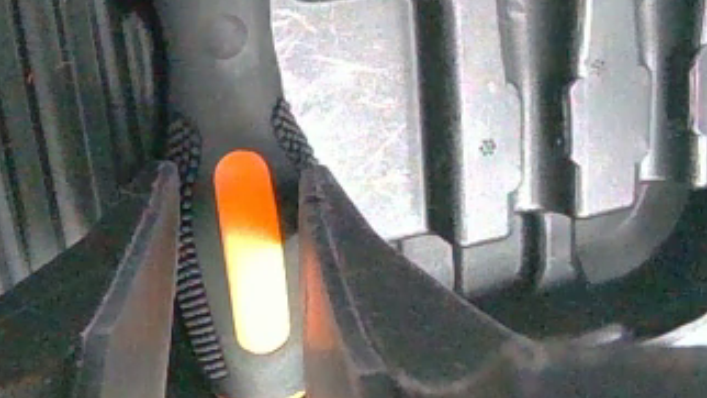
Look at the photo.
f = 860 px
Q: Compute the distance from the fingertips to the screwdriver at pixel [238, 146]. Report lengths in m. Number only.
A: 0.013
